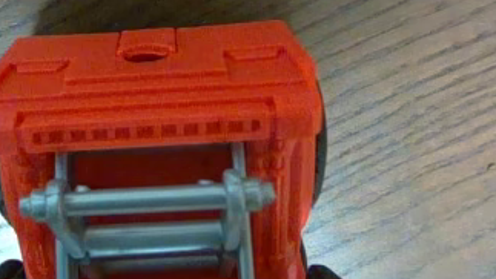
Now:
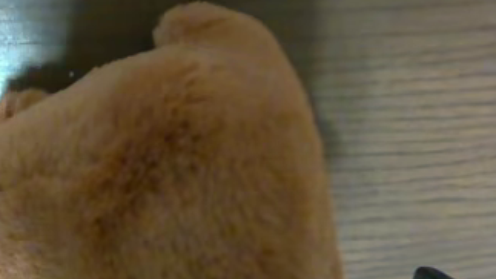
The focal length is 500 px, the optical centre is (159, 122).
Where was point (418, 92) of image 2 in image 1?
out of view
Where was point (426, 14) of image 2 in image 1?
out of view
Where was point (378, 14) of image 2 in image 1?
out of view
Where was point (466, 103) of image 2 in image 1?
out of view
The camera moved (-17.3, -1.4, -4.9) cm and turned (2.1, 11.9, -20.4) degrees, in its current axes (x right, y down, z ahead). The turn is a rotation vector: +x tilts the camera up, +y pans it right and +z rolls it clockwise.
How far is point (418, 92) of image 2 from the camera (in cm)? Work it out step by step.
Match in image 1: out of view, so can't triangulate
Depth by eye ≈ 15.3 cm
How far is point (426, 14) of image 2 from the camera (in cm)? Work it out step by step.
Match in image 1: out of view, so can't triangulate
Depth by eye ≈ 14.3 cm
